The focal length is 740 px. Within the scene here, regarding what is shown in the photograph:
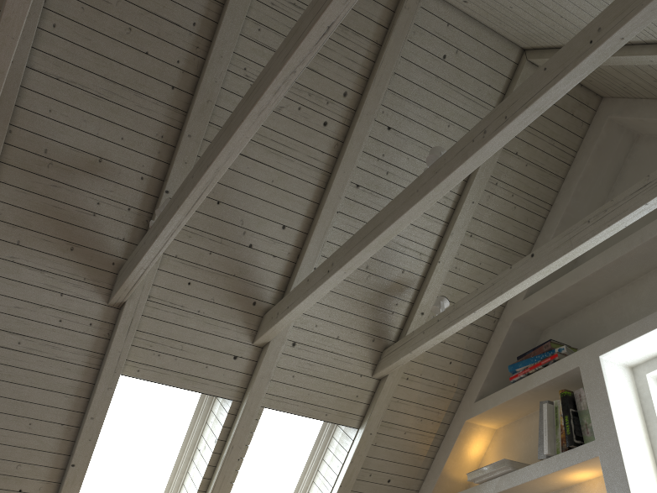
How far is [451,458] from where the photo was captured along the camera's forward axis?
11.2ft

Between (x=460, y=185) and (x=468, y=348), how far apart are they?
30.1 inches

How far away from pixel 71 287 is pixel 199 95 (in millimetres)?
800

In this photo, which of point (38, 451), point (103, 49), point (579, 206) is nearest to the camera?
point (103, 49)

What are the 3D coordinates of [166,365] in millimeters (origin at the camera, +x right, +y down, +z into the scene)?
(-627, 457, 2801)

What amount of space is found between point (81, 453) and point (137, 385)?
42cm

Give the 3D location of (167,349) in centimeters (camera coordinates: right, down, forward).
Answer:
(-62, 39, 279)

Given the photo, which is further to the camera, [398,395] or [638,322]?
[398,395]

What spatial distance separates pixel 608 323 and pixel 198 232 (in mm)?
1769

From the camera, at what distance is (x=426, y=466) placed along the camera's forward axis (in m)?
3.48

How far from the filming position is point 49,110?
2440 mm

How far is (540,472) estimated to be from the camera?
295 cm

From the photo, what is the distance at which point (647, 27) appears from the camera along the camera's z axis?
2485mm

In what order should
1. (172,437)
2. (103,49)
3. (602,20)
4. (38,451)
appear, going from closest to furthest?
(602,20), (103,49), (38,451), (172,437)

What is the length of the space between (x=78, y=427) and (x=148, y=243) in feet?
2.75

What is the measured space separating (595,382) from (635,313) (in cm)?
39

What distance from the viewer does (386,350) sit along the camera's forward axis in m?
3.19

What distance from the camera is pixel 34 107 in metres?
2.42

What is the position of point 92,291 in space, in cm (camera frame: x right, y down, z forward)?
(-84, 16, 262)

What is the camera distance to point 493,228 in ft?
10.8

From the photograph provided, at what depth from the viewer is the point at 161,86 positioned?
101 inches

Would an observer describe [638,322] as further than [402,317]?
No

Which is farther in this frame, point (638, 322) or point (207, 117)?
point (638, 322)
